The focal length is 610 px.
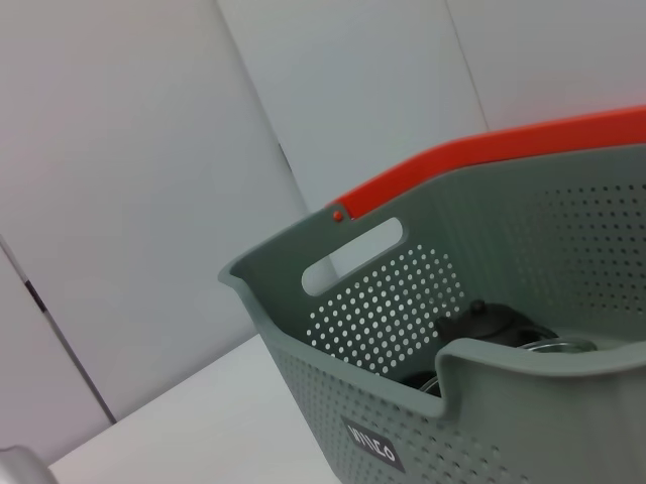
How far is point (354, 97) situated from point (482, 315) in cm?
29.8

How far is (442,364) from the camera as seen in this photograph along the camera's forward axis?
0.739 ft

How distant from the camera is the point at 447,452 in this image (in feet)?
0.908

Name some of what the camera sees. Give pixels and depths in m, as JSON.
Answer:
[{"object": "teapot", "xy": [485, 325], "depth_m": 0.520}, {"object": "storage bin", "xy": [404, 293], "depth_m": 0.565}]

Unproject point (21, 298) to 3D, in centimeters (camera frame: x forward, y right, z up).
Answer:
(77.3, -38.5, -6.9)

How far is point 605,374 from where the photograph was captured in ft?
0.589

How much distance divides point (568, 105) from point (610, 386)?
342 millimetres

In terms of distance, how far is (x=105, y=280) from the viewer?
81.3cm

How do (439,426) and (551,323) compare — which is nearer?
(439,426)

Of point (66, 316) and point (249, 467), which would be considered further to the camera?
point (66, 316)

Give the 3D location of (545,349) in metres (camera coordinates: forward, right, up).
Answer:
(0.504, 0.177, -0.086)

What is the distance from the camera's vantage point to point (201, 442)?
0.662 m

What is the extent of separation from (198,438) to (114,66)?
1.549 feet

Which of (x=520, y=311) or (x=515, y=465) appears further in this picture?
(x=520, y=311)

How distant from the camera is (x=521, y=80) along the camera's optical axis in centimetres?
49.8

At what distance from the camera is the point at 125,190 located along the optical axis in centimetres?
80.9

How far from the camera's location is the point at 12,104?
742 mm

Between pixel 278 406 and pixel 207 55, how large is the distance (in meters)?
0.478
